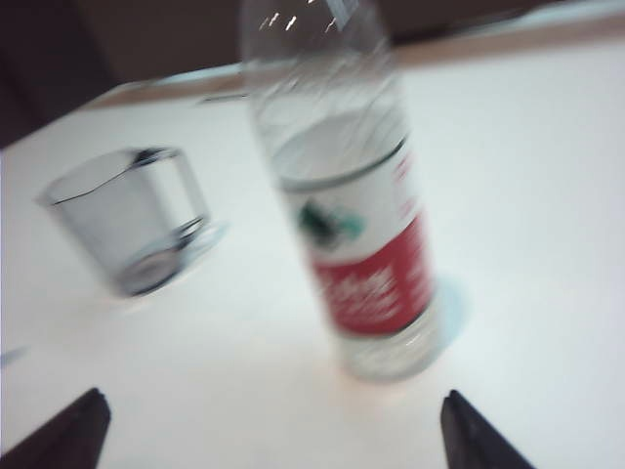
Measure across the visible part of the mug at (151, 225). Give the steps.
Actual span ≈ 12.0 cm
Endpoints: (95, 158), (185, 266)
Apparent span = sqrt((185 - 95)^2 + (266 - 158)^2) = 141 px
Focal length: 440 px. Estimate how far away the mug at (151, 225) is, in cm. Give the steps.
Distance from the camera = focal length * actual span / apparent span = 440 * 12.0 / 141 = 37.4 cm
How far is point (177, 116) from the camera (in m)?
0.807
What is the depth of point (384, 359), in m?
0.233
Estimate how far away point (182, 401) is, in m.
0.275
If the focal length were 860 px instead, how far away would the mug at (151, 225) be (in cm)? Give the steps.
Distance from the camera = focal length * actual span / apparent span = 860 * 12.0 / 141 = 73.2 cm
